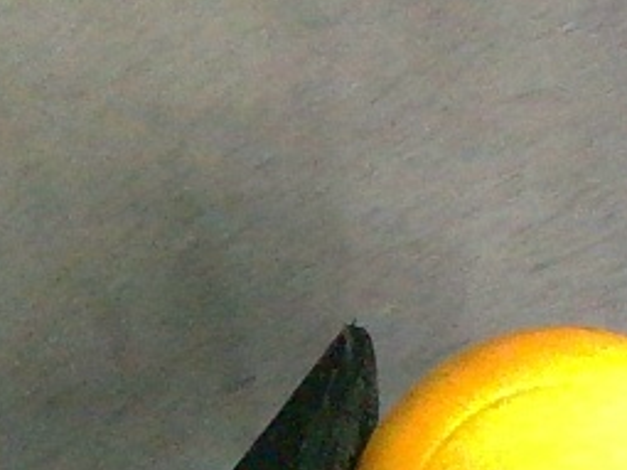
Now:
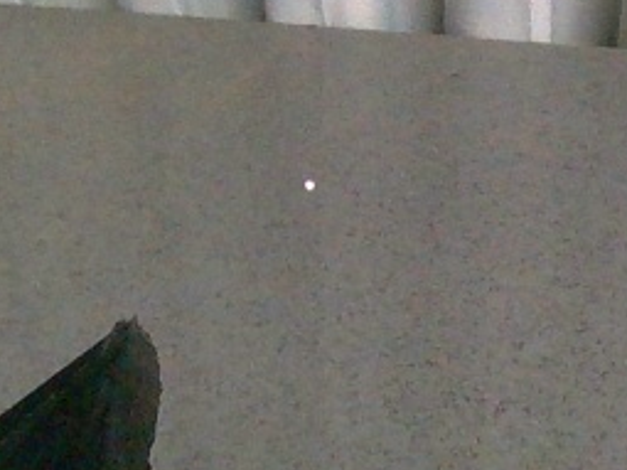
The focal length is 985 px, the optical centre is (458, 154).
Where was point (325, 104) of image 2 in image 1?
out of view
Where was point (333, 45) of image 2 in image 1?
out of view
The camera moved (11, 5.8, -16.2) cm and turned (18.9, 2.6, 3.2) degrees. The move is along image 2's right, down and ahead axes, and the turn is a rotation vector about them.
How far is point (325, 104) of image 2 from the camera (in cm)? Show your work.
In image 1: out of view, so can't triangulate
Depth ≈ 64.4 cm
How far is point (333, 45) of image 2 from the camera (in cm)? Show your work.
In image 1: out of view, so can't triangulate
Depth ≈ 72.7 cm
